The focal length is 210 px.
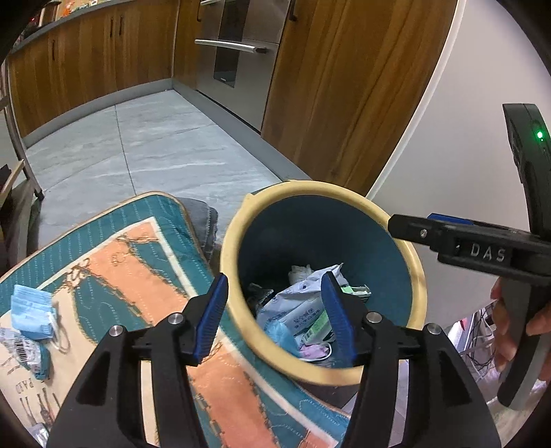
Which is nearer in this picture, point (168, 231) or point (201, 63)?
point (168, 231)

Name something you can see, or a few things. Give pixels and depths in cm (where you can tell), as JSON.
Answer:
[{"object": "blue face mask", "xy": [29, 310]}, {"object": "steel oven", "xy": [241, 52]}, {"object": "grey tiled floor", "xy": [155, 148], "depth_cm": 69.9}, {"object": "crumpled wrapper", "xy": [21, 352]}]

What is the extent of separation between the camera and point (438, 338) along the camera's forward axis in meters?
0.053

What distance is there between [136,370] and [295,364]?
0.127 metres

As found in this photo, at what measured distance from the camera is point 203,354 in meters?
0.067

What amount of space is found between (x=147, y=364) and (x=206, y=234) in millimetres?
232

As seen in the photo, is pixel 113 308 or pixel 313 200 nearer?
pixel 113 308

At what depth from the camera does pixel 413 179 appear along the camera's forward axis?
0.258m

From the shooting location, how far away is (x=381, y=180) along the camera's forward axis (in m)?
0.306

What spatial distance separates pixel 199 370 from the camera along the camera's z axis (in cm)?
14.8

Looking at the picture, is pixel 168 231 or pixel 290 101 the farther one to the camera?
pixel 290 101

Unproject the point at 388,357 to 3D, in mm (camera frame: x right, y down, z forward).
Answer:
(38, 43, 52)

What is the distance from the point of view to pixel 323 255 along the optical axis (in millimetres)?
375

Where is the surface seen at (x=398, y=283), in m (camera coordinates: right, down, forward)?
(0.178, 0.082, 0.256)

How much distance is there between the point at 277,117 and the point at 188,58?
0.805 metres

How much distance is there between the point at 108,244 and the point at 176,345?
0.694 ft

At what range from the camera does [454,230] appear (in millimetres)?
76

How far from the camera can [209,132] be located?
0.829m
